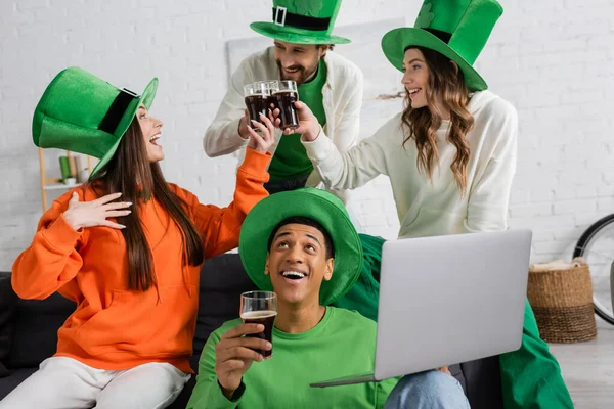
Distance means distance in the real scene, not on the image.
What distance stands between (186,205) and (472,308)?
3.91ft

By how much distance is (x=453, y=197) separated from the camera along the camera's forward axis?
227 cm

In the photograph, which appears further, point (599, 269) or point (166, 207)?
point (599, 269)

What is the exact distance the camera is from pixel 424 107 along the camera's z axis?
237 cm

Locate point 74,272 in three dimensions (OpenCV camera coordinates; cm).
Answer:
(-69, 20, 208)

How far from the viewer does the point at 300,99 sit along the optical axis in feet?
8.69

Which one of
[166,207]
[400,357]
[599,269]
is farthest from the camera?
[599,269]

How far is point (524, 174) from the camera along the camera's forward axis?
4727 millimetres

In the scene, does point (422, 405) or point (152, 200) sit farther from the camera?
point (152, 200)

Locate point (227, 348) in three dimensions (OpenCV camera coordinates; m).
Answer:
(-0.17, 0.30, 1.47)

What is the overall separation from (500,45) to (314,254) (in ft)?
10.8

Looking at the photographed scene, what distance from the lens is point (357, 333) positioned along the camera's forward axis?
6.21 feet

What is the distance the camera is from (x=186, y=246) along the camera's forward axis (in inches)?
86.9

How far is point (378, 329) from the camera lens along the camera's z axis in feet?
4.36

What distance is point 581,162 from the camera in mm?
4641

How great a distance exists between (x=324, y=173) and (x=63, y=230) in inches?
33.6

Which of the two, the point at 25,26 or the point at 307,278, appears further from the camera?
the point at 25,26

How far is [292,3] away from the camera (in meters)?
2.37

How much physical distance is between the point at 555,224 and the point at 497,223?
8.91 feet

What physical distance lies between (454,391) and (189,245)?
101 cm

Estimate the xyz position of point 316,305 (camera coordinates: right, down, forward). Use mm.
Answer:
(27, 276, 1925)

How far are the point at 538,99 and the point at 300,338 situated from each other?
11.1 ft

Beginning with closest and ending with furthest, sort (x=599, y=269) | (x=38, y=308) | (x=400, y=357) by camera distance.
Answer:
(x=400, y=357)
(x=38, y=308)
(x=599, y=269)
